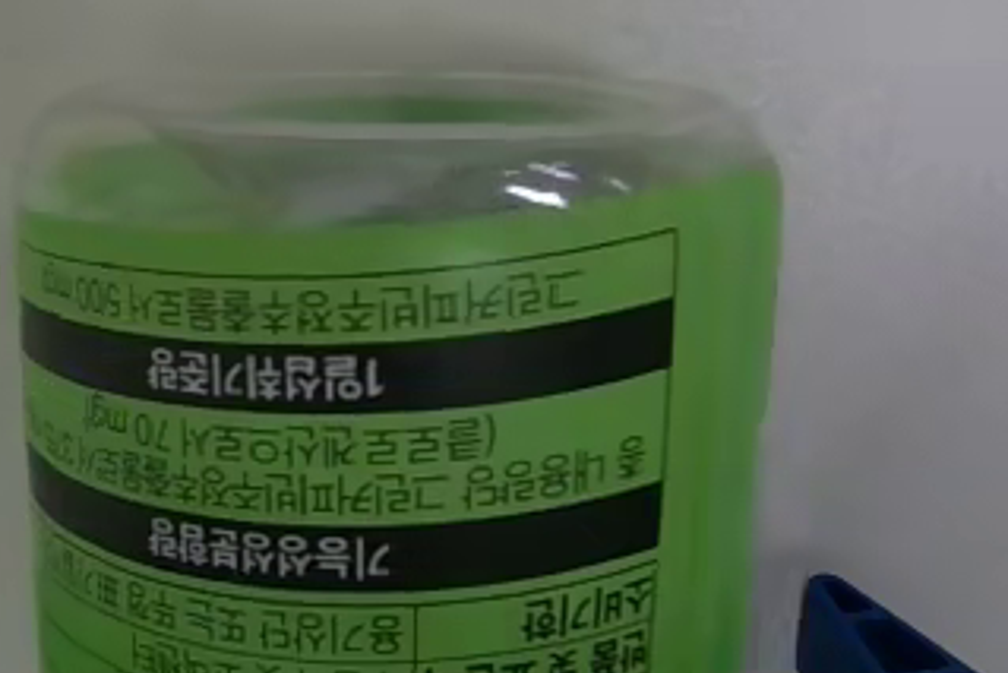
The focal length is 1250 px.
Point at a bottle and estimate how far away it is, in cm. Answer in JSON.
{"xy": [387, 646], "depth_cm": 8.4}
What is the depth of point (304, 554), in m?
0.083
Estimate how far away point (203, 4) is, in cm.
13.7
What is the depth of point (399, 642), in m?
0.084
